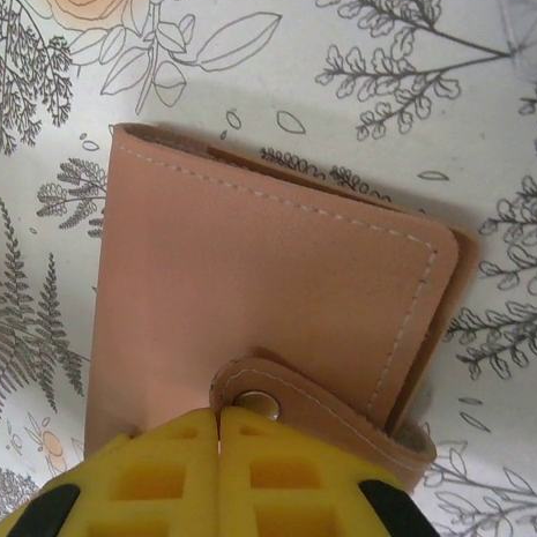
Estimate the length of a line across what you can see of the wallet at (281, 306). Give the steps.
Actual span ≈ 7.9 cm
Endpoints: (97, 287), (445, 324)
Span in the image = √((445 - 97)² + (324 - 287)²) = 350 px
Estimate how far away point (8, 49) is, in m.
0.129
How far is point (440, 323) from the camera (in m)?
0.082
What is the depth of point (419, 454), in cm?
8.5
